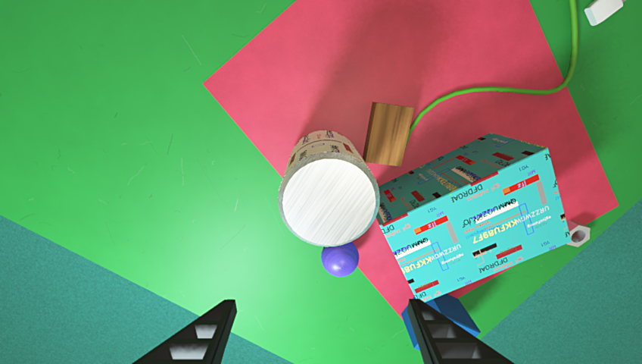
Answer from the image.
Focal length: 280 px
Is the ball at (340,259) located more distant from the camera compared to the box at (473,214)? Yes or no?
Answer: Yes
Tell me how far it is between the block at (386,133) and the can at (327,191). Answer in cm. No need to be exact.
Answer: 11 centimetres
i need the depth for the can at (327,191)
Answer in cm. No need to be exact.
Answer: 20 centimetres
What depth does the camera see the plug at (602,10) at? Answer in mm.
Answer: 258 millimetres
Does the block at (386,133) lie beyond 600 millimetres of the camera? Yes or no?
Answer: No
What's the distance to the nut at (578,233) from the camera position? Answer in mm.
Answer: 334 millimetres
